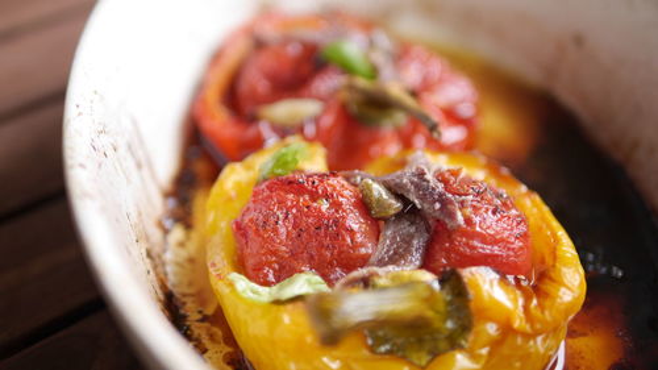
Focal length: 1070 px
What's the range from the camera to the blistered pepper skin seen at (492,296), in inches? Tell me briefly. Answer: The depth is 9 inches.
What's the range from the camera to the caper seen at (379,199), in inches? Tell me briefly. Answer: The depth is 9 inches.
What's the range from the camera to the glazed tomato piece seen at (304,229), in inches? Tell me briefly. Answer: The depth is 9 inches.
